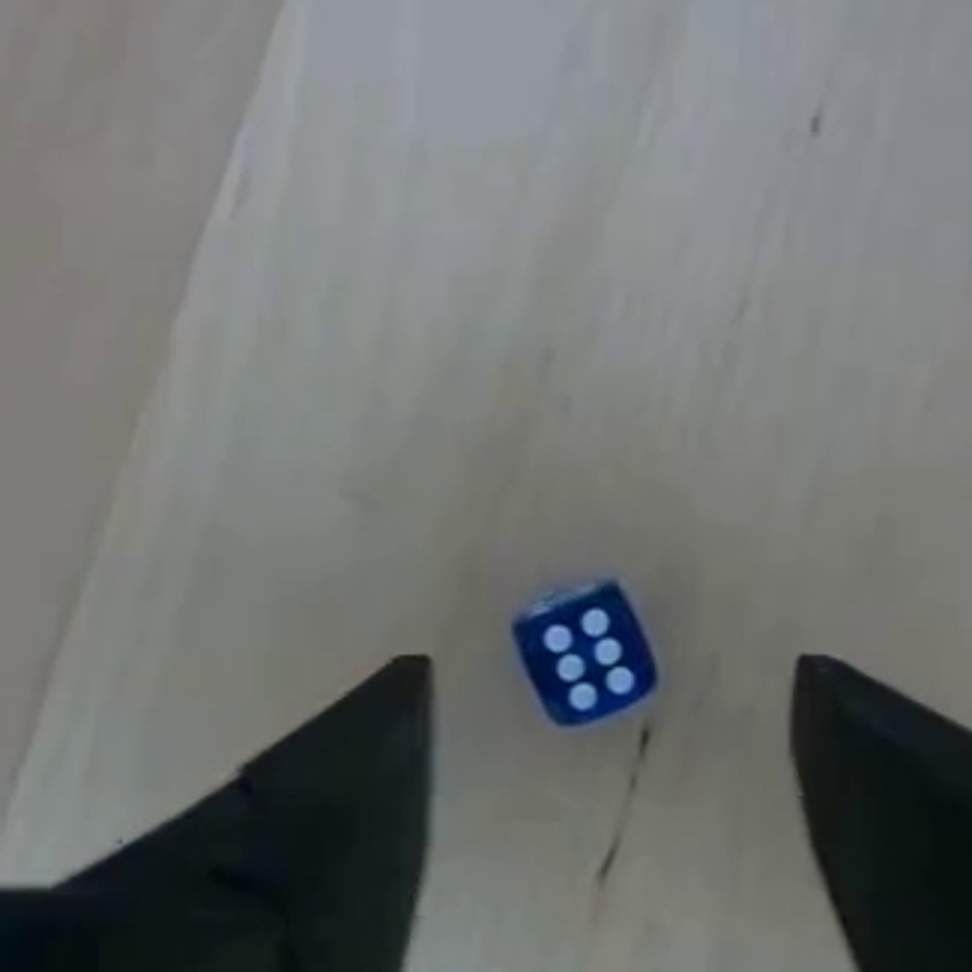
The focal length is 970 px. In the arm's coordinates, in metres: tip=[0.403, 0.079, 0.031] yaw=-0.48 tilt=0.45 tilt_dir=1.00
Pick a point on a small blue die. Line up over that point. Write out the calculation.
Small blue die: pixel (575, 629)
Going straight down, the gripper lands at: (593, 695)
Error right in the image: about -0.002 m
Error up in the image: about 0.008 m
Image right, in the arm's axes = (cos(yaw), sin(yaw)) = (cos(-0.48), sin(-0.48)) = (0.887, -0.462)
Image up, in the arm's axes = (-sin(yaw), cos(yaw)) = (0.462, 0.887)
Move = error right * image right + error up * image up = -0.002 * (0.887, -0.462) + 0.008 * (0.462, 0.887) = (0.002, 0.008) m
New position = tip + move = (0.403, 0.079) + (0.002, 0.008) = (0.405, 0.087) m
Distance to move = sqrt(0.002^2 + 0.008^2) = 0.008 m
Lined up already (within 0.02 m)? 0.008 < 0.02, so yes
